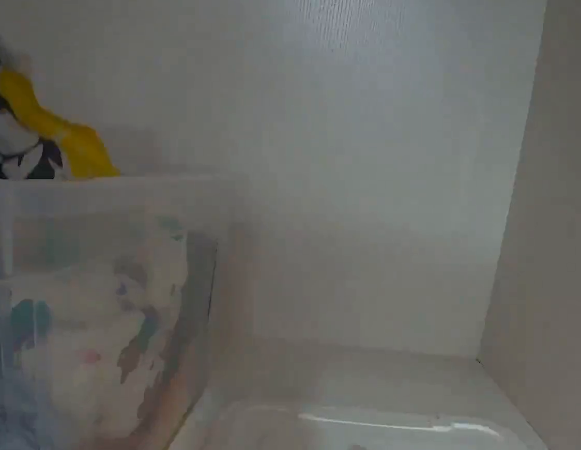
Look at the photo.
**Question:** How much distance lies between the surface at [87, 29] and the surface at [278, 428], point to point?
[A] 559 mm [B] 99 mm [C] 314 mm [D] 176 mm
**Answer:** [A] 559 mm

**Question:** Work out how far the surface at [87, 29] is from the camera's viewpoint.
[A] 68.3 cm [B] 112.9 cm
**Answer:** [A] 68.3 cm

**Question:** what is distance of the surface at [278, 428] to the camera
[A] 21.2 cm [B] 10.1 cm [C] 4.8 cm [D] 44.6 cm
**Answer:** [D] 44.6 cm

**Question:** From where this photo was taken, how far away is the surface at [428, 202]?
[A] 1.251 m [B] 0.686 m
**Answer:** [B] 0.686 m

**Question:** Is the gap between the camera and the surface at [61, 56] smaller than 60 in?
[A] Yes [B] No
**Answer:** [A] Yes

